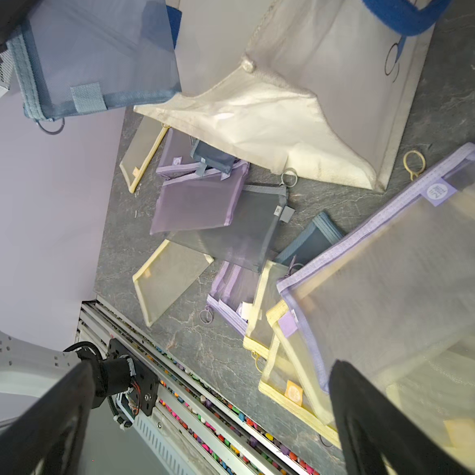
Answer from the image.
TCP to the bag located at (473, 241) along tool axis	15.6cm.
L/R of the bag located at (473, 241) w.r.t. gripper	Right.
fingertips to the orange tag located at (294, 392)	27.8cm.
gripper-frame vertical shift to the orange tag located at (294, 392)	Down 21.8cm.
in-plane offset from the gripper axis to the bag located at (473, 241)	Right 23.8cm, then down 3.7cm.
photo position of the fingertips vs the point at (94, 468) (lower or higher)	Higher.
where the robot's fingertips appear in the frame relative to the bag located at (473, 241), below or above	Below.
